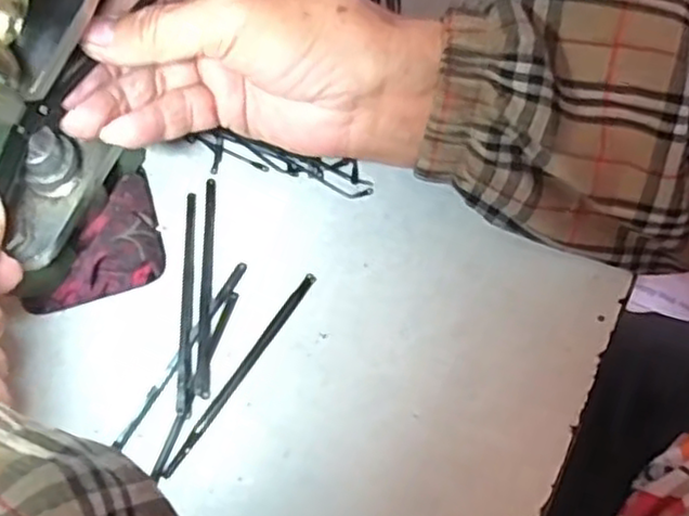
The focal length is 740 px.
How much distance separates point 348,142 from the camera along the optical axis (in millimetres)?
290

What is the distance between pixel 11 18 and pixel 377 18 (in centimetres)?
12.6

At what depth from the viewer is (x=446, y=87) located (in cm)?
26.9

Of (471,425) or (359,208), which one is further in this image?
(359,208)

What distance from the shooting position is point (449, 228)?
324 millimetres

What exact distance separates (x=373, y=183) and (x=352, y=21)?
0.09 metres

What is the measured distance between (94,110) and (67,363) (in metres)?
0.11

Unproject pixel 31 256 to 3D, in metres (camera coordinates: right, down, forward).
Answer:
(-0.124, -0.001, 0.292)

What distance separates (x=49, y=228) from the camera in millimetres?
292

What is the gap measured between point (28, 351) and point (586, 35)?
25.2 centimetres

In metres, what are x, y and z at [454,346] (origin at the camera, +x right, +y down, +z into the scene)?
(0.045, 0.036, 0.305)

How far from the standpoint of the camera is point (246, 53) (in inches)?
10.37

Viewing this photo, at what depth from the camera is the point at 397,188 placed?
33.3 centimetres

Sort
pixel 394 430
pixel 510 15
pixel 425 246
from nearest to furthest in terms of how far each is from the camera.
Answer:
pixel 510 15 < pixel 394 430 < pixel 425 246

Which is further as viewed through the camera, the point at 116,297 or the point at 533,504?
the point at 116,297

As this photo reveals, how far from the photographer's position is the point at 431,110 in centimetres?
27.2

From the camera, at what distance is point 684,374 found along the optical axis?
451mm

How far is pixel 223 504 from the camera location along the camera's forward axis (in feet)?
0.93

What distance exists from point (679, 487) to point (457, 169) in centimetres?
19.8

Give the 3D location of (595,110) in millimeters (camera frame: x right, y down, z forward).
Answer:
(92, -54, 270)

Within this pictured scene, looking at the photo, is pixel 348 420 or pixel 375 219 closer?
pixel 348 420

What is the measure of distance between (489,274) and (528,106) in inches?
3.22

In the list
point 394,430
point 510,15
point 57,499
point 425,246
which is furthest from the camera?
point 425,246
